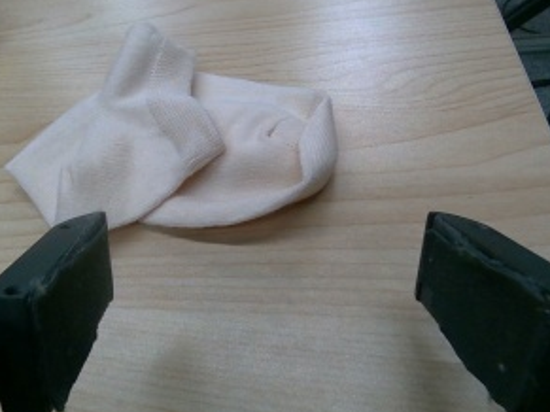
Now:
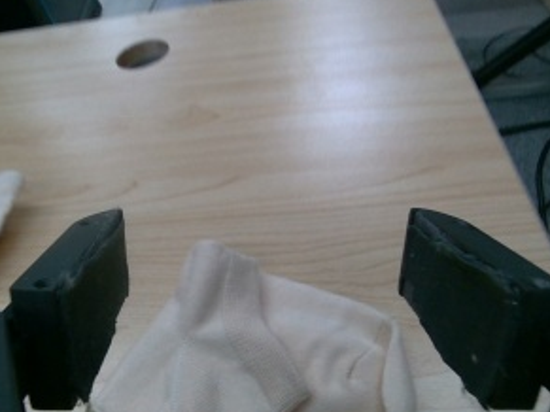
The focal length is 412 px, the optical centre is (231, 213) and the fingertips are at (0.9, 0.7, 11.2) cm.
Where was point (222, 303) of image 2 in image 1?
[149, 81]
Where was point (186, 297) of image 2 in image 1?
[111, 71]
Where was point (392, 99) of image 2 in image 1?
out of view
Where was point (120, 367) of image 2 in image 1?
[35, 139]
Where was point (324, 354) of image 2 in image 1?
[246, 120]
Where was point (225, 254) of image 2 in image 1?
[158, 35]
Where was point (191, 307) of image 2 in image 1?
[115, 78]
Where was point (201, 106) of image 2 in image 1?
out of view
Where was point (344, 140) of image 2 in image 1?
out of view
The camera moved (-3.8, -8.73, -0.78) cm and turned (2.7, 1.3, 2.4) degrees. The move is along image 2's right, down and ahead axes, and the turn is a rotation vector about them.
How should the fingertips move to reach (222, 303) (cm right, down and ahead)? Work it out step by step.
Match in image 1: (149, 81)
Lens distortion: small
Without the rotation = (149, 81) rotated by (-2.7, -1.3, -2.4) degrees = (135, 105)
Shift in y = 105 - 303 = -198 px
Pixels from centre = 105 - 213 = -108 px
Depth = (focal length * move down - pixels from centre * move ahead) / shift = (412 * (-8.73) - (-108) * (-0.78)) / (-198) = (-3596.76 - 84.24) / (-198) = -3681 / (-198) = 18.6 cm
Right of the camera = (x - centre x) * depth / focal length = (222 - 231) * 18.6 / 412 = -0.4 cm
Down from the camera = (y - centre y) * depth / focal length = (303 - 213) * 18.6 / 412 = 4.1 cm
From the fingertips = (right, down, depth) - fingertips = (-0.4, 4.1, 18.6) - (0.9, 0.7, 11.2) = (-1.3, 3.4, 7.4) cm
Is that point where the fingertips would close? no
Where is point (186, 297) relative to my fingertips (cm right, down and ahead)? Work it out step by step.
Match in image 1: (111, 71)
Lens distortion: small
Without the rotation = (111, 71) rotated by (-2.7, -1.3, -2.4) degrees = (97, 97)
Shift in y = 97 - 297 = -200 px
Pixels from centre = 97 - 213 = -116 px
Depth = (focal length * move down - pixels from centre * move ahead) / shift = (412 * (-8.73) - (-116) * (-0.78)) / (-200) = (-3596.76 - 90.48) / (-200) = -3687.24 / (-200) = 18.4 cm
Right of the camera = (x - centre x) * depth / focal length = (186 - 231) * 18.4 / 412 = -2.0 cm
Down from the camera = (y - centre y) * depth / focal length = (297 - 213) * 18.4 / 412 = 3.8 cm
From the fingertips = (right, down, depth) - fingertips = (-2.0, 3.8, 18.4) - (0.9, 0.7, 11.2) = (-2.9, 3.1, 7.2) cm
Is that point where the fingertips would close? no
